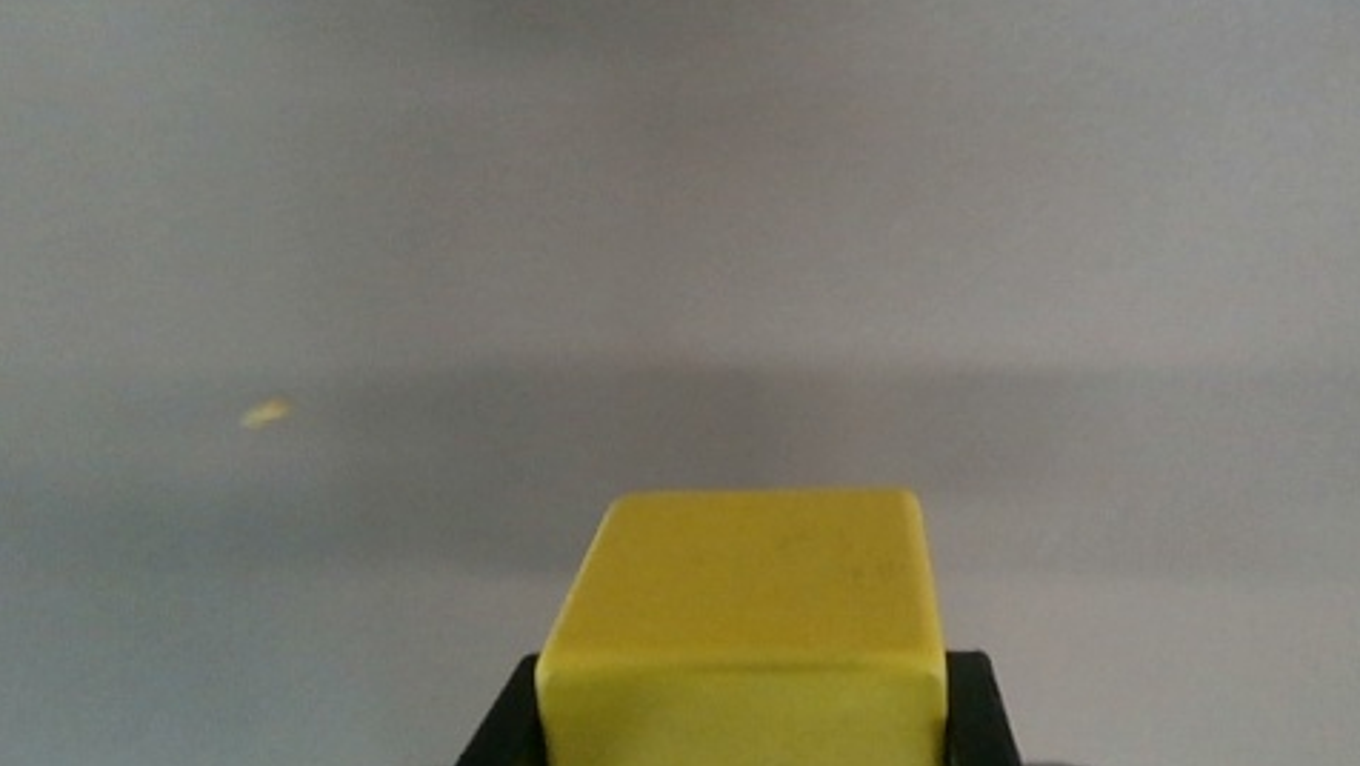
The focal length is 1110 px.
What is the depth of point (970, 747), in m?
0.129
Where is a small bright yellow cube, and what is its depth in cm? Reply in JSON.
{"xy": [741, 710], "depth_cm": 13.1}
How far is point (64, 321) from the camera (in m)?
0.237
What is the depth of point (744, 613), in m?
0.140
